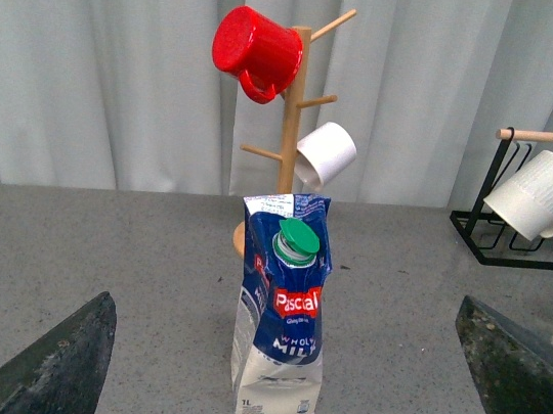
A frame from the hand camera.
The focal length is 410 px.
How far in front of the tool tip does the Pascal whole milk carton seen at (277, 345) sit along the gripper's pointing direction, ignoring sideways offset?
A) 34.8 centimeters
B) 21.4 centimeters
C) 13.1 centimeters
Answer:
C)
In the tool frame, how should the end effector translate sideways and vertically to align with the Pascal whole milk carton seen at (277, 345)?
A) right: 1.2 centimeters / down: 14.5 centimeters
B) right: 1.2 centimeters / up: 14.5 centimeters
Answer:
A)
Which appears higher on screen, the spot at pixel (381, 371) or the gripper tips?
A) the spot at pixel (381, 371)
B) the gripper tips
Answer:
B)
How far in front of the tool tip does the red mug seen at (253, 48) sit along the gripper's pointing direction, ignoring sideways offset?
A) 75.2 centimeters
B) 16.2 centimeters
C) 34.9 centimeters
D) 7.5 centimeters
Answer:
C)
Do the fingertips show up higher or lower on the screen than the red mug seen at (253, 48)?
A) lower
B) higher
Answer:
A)
